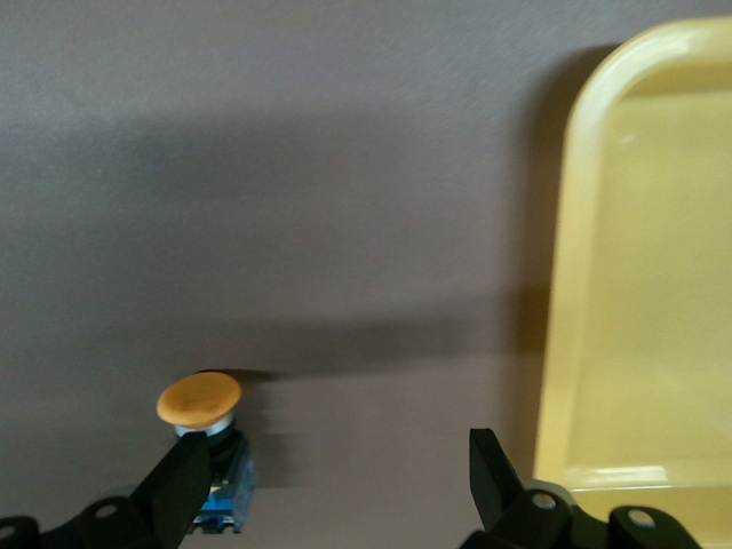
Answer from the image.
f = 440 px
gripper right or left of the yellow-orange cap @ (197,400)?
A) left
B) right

B) right

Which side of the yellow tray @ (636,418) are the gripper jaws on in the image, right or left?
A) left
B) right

A) left

